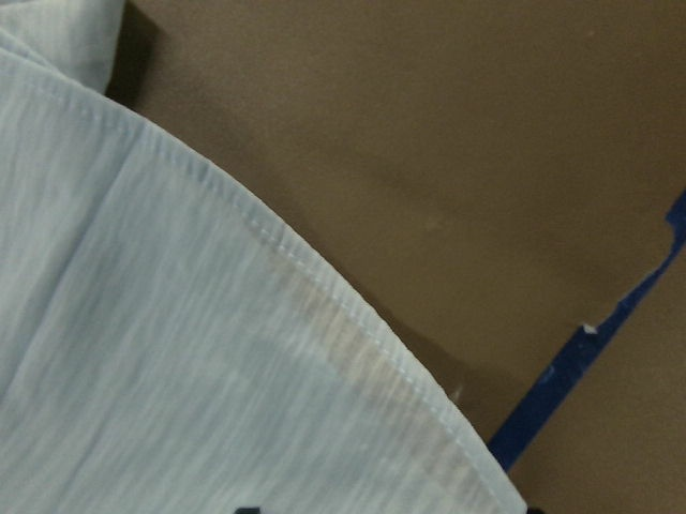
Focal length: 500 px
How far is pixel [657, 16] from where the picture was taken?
15.1 centimeters
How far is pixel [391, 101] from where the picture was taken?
15.6 centimeters
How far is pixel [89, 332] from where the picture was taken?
15.4 centimeters
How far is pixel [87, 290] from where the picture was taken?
15.4 centimeters
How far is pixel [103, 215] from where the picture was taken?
15.4 centimeters
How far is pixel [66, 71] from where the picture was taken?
14.9 centimeters
